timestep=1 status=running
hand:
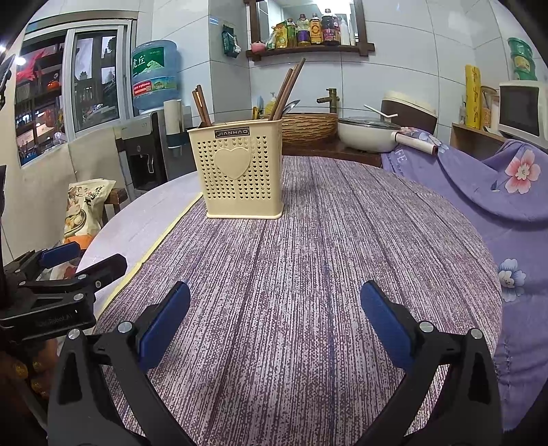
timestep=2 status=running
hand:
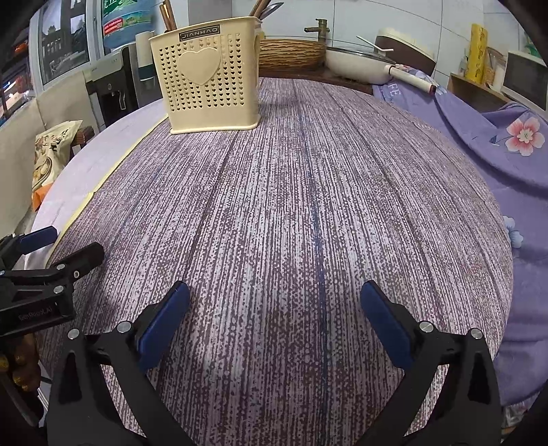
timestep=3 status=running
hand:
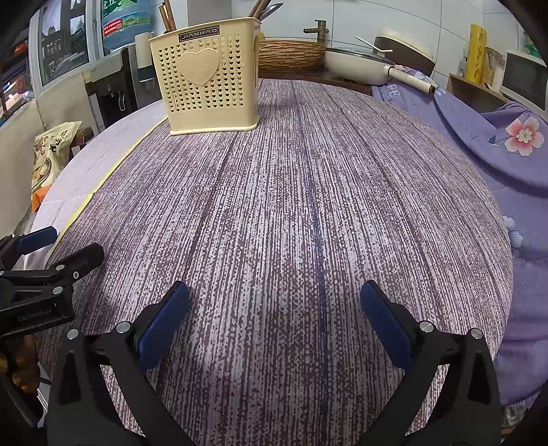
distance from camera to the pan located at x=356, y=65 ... 537 millimeters
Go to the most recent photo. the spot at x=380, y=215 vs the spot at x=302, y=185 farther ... the spot at x=302, y=185
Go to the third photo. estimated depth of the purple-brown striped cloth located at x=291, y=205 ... 163 millimeters
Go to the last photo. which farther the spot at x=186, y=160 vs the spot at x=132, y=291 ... the spot at x=186, y=160
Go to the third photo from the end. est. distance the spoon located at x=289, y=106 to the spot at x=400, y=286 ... 290 millimeters
